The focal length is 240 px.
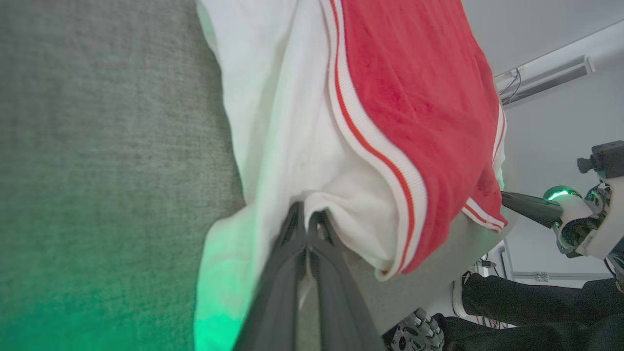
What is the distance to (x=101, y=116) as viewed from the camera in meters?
0.064

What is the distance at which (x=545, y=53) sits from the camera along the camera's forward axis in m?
1.011

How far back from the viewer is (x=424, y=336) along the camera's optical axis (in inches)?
19.58

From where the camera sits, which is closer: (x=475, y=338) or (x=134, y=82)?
(x=134, y=82)

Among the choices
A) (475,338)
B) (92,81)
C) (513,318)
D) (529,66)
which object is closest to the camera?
(92,81)

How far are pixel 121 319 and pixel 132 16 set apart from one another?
9.2cm

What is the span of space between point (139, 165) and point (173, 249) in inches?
1.12

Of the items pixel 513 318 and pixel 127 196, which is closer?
pixel 127 196

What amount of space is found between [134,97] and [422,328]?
61.2cm

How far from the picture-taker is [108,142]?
6.5 centimetres

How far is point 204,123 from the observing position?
8.2 centimetres

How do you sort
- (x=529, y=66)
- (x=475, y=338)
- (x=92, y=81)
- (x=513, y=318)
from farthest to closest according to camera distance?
(x=529, y=66) → (x=513, y=318) → (x=475, y=338) → (x=92, y=81)

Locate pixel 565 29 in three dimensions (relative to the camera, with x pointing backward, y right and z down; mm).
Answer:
(-862, 982, -606)

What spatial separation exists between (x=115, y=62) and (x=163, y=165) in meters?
0.032

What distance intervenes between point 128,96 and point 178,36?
0.027 metres

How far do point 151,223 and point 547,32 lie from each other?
1.402 m

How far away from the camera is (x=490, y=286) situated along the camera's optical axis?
2.745 feet

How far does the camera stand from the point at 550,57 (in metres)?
1.065

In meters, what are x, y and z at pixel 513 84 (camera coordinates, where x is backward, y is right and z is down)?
(-1.251, 1.081, -0.545)

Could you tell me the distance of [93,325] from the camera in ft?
0.205

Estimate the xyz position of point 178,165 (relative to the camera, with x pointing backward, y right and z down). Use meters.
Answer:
(-0.076, -0.044, -0.006)

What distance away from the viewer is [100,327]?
63 millimetres
